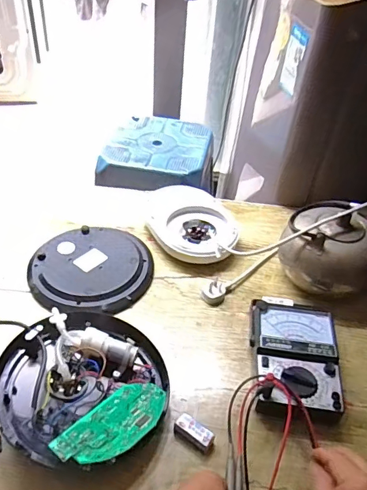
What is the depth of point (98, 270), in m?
0.74
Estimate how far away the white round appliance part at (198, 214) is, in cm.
83.6
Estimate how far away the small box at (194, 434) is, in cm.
55.3
